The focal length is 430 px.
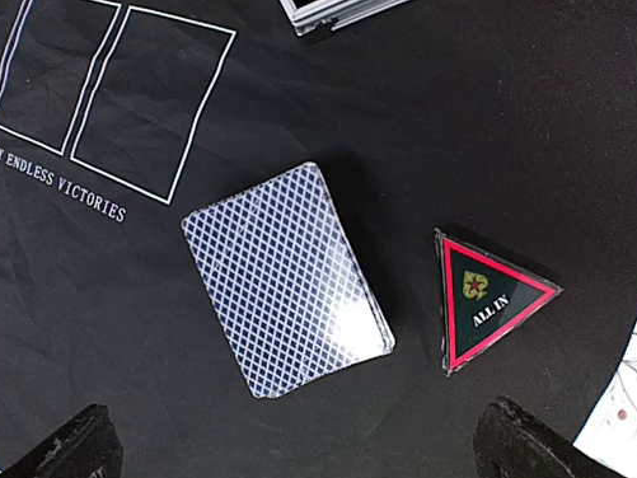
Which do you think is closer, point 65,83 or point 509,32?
point 509,32

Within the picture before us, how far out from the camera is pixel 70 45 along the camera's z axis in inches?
8.28

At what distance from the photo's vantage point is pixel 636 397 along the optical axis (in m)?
0.185

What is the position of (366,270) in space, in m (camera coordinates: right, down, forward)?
(0.022, 0.014, 0.199)

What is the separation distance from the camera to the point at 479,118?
18.7 centimetres

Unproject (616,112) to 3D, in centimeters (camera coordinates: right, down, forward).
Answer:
(15.1, -6.0, 17.7)

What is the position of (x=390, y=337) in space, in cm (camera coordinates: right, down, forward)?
(3.1, 4.2, 17.9)

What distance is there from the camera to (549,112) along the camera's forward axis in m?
0.183

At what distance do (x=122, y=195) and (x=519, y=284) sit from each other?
0.659 feet

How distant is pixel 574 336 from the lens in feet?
0.617

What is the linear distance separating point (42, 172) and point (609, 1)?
33.6 cm

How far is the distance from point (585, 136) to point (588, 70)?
0.113 ft

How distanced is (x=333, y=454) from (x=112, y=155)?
196mm

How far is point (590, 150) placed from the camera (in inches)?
7.13

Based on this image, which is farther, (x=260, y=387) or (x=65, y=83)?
(x=65, y=83)

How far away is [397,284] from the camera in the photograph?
19.8cm

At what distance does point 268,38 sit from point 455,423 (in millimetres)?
213

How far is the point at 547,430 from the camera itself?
77 mm

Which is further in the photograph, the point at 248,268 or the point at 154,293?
the point at 154,293

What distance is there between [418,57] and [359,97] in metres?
0.035

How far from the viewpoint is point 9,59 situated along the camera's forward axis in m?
0.217
